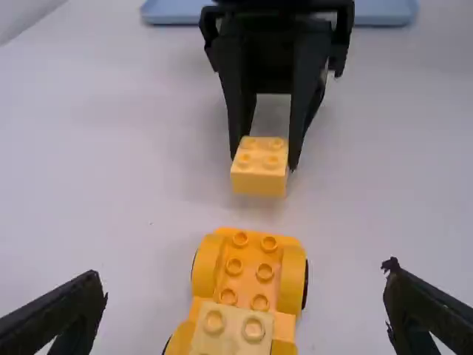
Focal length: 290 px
The camera's distance to the block at pixel <259, 171> comes out to 16.5 cm.
To fit around the block at pixel <259, 171>, the fingers should spread 3.2 cm.
